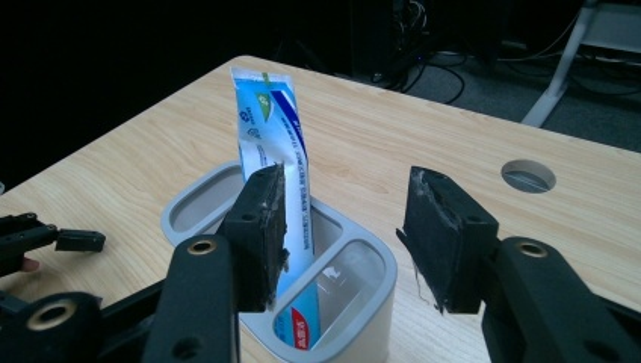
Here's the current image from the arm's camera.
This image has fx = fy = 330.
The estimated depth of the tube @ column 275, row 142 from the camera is 0.18 m.
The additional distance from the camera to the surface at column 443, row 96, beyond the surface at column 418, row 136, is 1.15 m.
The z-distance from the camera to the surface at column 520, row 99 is 1.45 m.
